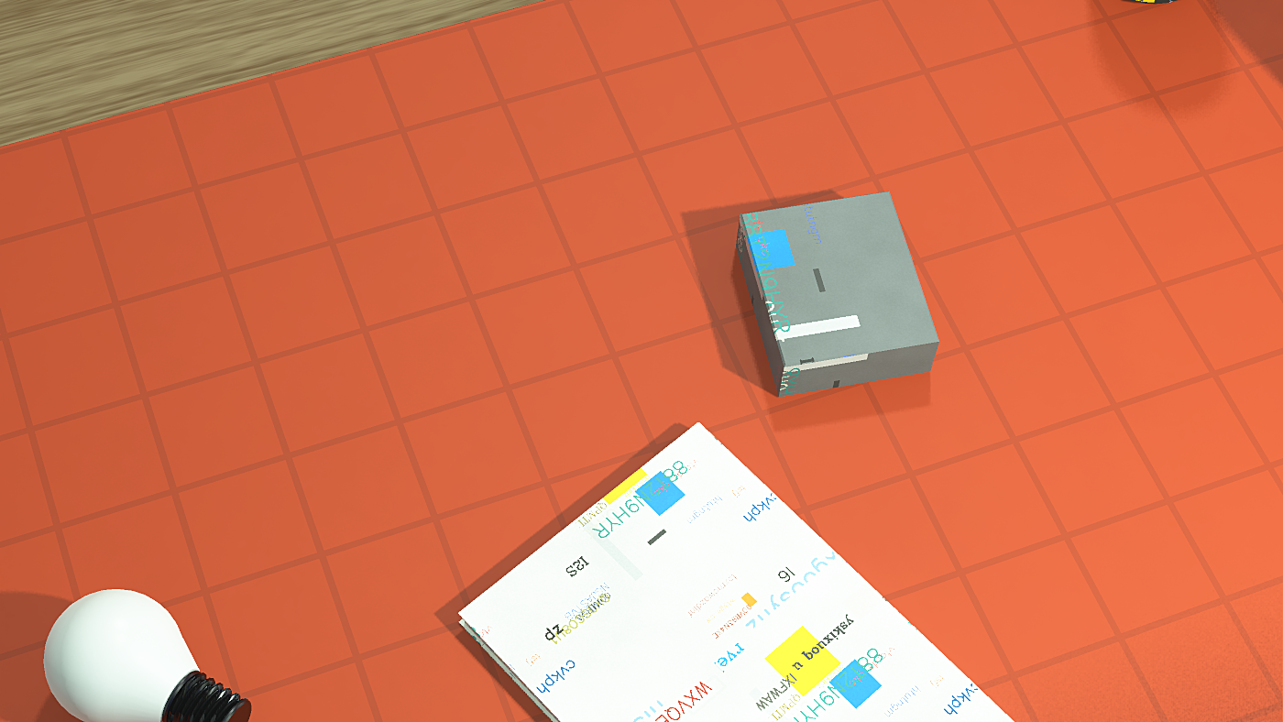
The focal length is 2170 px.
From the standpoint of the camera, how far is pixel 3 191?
1.023 meters

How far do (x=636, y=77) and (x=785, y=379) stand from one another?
193 millimetres

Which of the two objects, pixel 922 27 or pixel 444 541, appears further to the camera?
pixel 922 27

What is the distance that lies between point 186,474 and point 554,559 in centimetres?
16.7

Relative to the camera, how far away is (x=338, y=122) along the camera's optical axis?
3.449ft

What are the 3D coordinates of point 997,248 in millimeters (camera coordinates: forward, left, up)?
(1028, -168, 53)

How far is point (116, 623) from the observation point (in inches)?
33.58

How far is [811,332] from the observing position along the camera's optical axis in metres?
0.967

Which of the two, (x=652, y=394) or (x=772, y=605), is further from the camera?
(x=652, y=394)

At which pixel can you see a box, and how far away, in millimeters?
(835,293), 978 millimeters

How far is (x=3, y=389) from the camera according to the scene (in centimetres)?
96.8

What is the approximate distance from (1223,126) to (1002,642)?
0.308 meters

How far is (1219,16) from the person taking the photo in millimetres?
1108

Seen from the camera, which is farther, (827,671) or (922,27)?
(922,27)

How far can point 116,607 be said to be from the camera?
85.9 centimetres

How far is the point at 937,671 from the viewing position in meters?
0.905

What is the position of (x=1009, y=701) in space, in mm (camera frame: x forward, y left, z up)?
(909, -154, -142)

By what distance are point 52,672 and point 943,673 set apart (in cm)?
36.0
